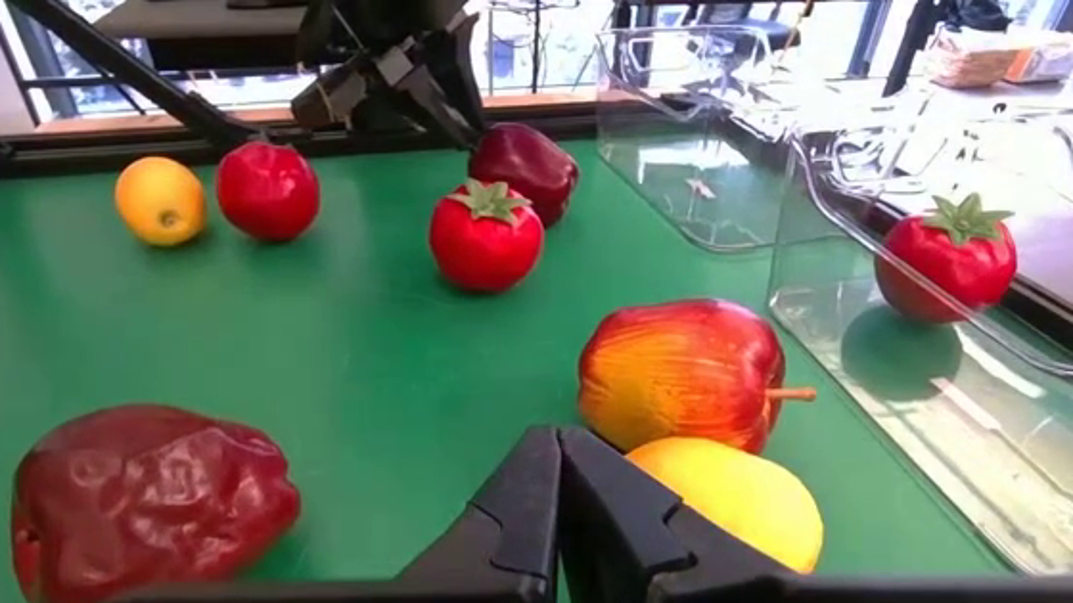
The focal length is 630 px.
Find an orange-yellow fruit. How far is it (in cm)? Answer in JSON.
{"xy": [159, 190], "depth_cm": 41.9}
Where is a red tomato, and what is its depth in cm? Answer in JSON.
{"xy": [487, 232], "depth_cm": 37.2}
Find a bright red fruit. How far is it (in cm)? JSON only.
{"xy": [951, 242], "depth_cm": 34.2}
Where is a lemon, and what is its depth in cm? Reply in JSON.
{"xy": [734, 487], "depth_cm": 21.0}
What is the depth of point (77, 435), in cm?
19.6
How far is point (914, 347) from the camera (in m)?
0.362
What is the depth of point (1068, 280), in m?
0.394
